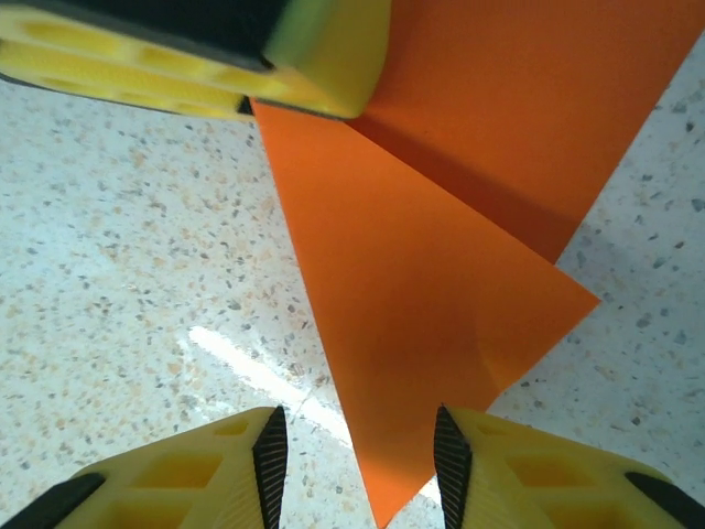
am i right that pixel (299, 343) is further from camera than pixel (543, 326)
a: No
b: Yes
b: Yes
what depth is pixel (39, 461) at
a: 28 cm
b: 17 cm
b: 17 cm
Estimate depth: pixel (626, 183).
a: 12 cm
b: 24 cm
a: 12 cm
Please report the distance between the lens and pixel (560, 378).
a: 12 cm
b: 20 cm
a: 12 cm
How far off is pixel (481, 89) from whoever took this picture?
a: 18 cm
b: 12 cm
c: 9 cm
b: 12 cm
